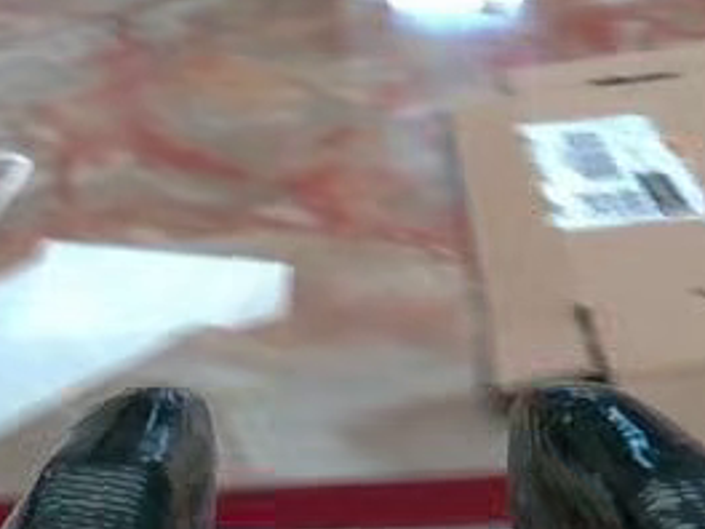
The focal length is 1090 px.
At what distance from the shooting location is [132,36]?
2.397 feet

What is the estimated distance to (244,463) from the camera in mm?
277

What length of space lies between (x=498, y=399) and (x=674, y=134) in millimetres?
169

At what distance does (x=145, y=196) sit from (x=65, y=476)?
394 mm

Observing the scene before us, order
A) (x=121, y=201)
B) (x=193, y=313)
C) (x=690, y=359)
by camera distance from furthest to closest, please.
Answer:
(x=121, y=201), (x=193, y=313), (x=690, y=359)

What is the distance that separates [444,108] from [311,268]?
0.163 meters

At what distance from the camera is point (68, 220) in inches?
17.35

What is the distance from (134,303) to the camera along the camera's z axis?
364mm

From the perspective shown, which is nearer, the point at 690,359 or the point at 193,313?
the point at 690,359

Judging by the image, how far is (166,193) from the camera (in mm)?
454

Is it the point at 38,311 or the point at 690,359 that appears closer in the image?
the point at 690,359

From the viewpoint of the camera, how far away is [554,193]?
1.251 feet

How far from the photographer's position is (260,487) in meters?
0.269

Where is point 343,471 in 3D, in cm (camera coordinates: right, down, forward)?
(-0.3, 5.2, 27.0)

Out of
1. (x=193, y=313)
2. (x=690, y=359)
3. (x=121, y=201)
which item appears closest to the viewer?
(x=690, y=359)

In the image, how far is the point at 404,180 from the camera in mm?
438

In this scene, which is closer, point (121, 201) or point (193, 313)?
point (193, 313)

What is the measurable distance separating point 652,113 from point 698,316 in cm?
15.9

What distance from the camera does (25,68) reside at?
2.268 feet

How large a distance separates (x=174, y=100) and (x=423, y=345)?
0.306 m

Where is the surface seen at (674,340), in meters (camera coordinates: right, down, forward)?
(0.083, 0.020, 0.288)

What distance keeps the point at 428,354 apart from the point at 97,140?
27.6 centimetres

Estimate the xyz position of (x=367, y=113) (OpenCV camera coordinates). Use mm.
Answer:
(6, -70, 516)
